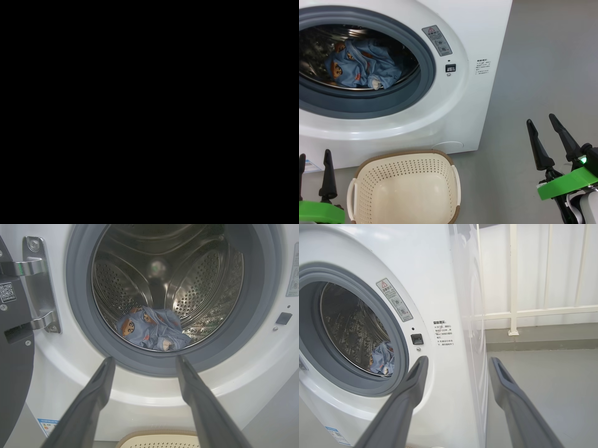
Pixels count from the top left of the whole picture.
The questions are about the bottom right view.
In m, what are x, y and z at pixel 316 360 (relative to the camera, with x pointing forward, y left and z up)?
(0.410, 0.358, -0.066)

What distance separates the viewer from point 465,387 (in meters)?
0.295

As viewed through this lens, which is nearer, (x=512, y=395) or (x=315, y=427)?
(x=512, y=395)

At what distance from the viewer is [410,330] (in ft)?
0.961

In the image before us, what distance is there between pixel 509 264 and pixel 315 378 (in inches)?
40.91

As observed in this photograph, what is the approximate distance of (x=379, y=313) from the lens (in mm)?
287

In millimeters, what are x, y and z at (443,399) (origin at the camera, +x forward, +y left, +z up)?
(325, 10, -137)

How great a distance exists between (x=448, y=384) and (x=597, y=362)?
0.941m

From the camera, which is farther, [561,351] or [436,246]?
[561,351]

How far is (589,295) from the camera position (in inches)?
33.54

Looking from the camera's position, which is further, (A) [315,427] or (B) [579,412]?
(A) [315,427]

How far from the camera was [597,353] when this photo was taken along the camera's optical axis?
0.839 metres

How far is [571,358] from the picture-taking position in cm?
84.4

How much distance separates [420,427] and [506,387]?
1.283ft

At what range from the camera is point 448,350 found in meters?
0.269

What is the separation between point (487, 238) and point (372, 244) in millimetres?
840

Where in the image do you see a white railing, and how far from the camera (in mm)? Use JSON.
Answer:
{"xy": [550, 311], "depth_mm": 901}

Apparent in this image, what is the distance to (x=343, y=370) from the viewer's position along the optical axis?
0.454 meters
